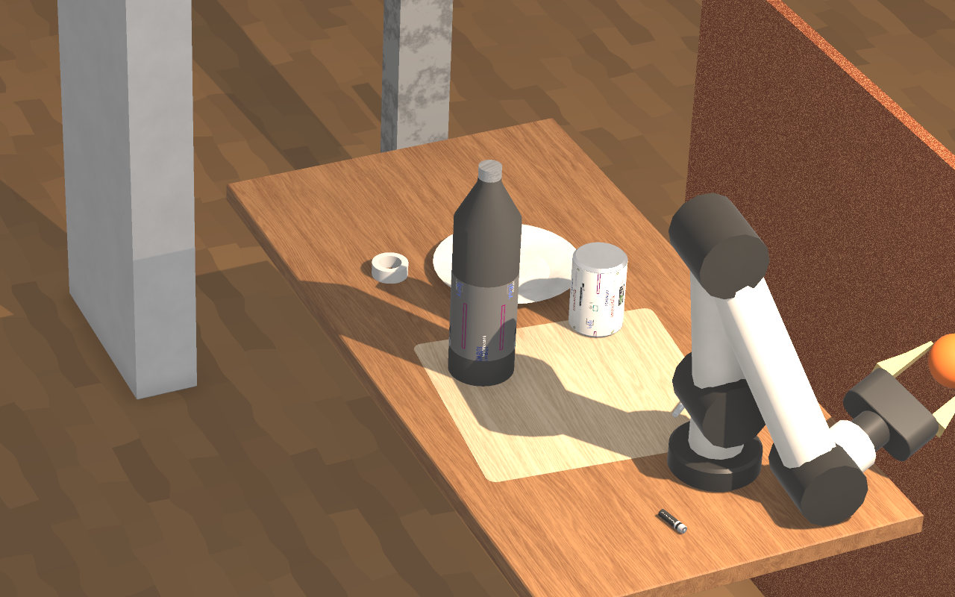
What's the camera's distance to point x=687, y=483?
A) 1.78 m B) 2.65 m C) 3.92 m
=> C)
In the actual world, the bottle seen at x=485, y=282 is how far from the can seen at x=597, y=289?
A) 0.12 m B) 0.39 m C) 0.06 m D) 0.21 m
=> D)
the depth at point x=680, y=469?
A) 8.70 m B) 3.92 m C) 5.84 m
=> B)
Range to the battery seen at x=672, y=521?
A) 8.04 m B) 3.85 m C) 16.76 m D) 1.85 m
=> B)
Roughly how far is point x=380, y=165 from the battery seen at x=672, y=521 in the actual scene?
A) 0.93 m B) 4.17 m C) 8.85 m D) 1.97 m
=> A)
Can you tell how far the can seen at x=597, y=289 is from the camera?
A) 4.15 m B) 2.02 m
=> A)
